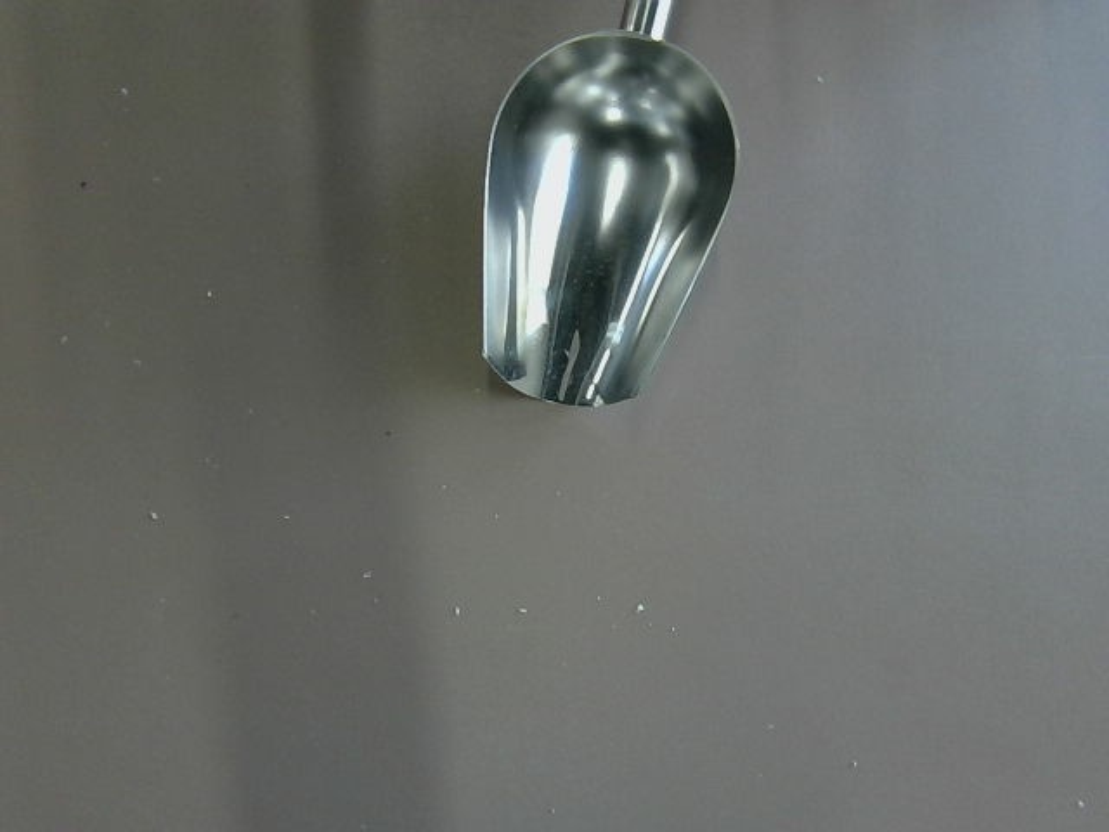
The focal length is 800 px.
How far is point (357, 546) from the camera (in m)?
0.35
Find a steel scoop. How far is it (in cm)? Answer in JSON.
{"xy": [614, 148], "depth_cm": 32.0}
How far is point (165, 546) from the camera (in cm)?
34.8
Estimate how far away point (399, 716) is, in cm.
35.4
